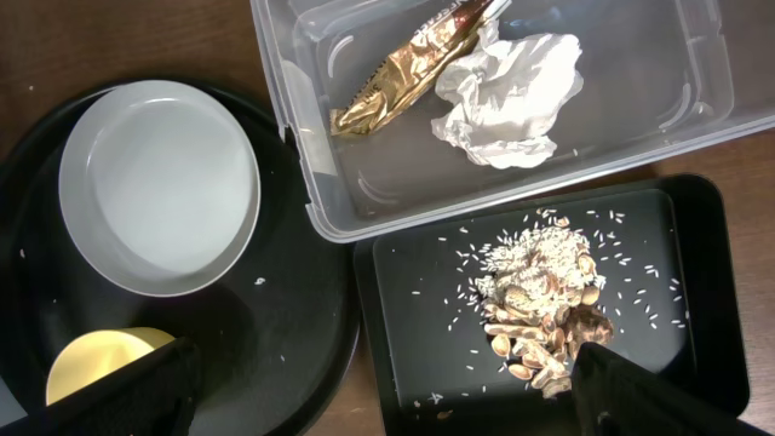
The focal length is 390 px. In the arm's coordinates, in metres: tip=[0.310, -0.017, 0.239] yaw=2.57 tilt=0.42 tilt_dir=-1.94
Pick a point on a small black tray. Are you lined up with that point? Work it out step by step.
Small black tray: pixel (671, 231)
Going straight down, the gripper lands at: (410, 254)
Error right in the picture ≈ 0.212 m
Error up in the picture ≈ 0.022 m
Picture right, in the arm's axes = (cos(yaw), sin(yaw)) = (cos(2.57), sin(2.57)) = (-0.841, 0.541)
Picture up, in the arm's axes = (-sin(yaw), cos(yaw)) = (-0.541, -0.841)
Move = error right * picture right + error up * picture up = 0.212 * (-0.841, 0.541) + 0.022 * (-0.541, -0.841) = (-0.190, 0.096) m
Target = tip + move = (0.310, -0.017) + (-0.190, 0.096) = (0.120, 0.079) m
Length of the move = sqrt((-0.190)^2 + 0.096^2) = 0.213 m
Lined up (within 0.02 m)? 0.213 >= 0.02, so no
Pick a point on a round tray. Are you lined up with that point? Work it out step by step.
Round tray: pixel (273, 328)
Going straight down, the gripper lands at: (410, 254)
Error right in the picture ≈ -0.123 m
Error up in the picture ≈ -0.070 m
Picture right, in the arm's axes = (cos(yaw), sin(yaw)) = (cos(2.57), sin(2.57)) = (-0.841, 0.541)
Picture up, in the arm's axes = (-sin(yaw), cos(yaw)) = (-0.541, -0.841)
Move = error right * picture right + error up * picture up = -0.123 * (-0.841, 0.541) + (-0.070) * (-0.541, -0.841) = (0.141, -0.008) m
Target = tip + move = (0.310, -0.017) + (0.141, -0.008) = (0.451, -0.025) m
Length of the move = sqrt(0.141^2 + (-0.008)^2) = 0.141 m
Lined up (within 0.02 m)? 0.141 >= 0.02, so no
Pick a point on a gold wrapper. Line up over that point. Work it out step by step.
Gold wrapper: pixel (445, 38)
Going straight down, the gripper lands at: (410, 254)
Error right in the picture ≈ 0.026 m
Error up in the picture ≈ 0.171 m
Picture right, in the arm's axes = (cos(yaw), sin(yaw)) = (cos(2.57), sin(2.57)) = (-0.841, 0.541)
Picture up, in the arm's axes = (-sin(yaw), cos(yaw)) = (-0.541, -0.841)
Move = error right * picture right + error up * picture up = 0.026 * (-0.841, 0.541) + 0.171 * (-0.541, -0.841) = (-0.114, -0.130) m
Target = tip + move = (0.310, -0.017) + (-0.114, -0.130) = (0.196, -0.147) m
Length of the move = sqrt((-0.114)^2 + (-0.130)^2) = 0.173 m
Lined up to begin with (within 0.02 m)? 0.173 >= 0.02, so no
